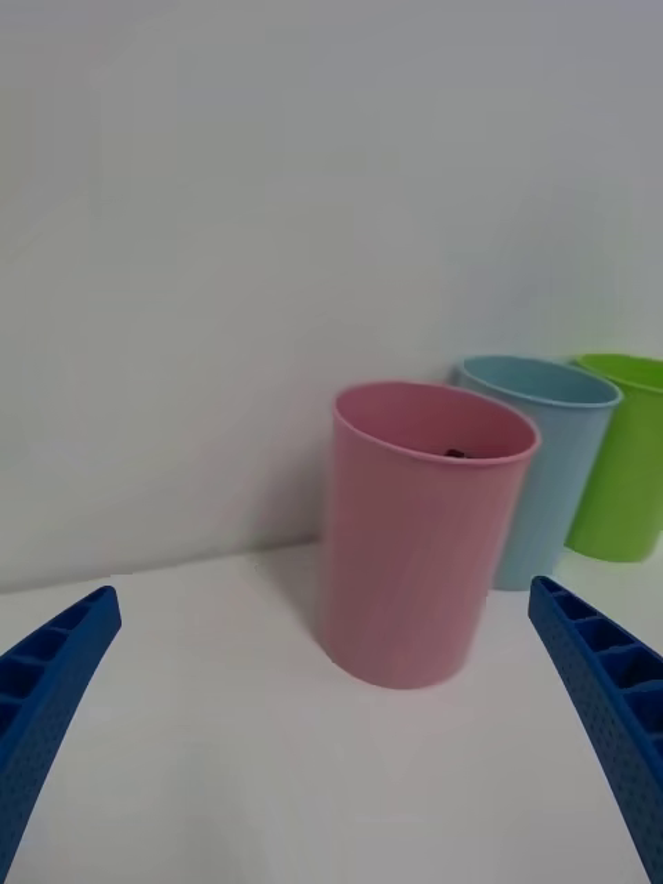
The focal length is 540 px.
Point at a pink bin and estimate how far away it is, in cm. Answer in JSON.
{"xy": [413, 550], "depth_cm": 39.8}
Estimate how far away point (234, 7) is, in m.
0.40
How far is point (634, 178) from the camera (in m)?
0.61
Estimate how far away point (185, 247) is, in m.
0.46
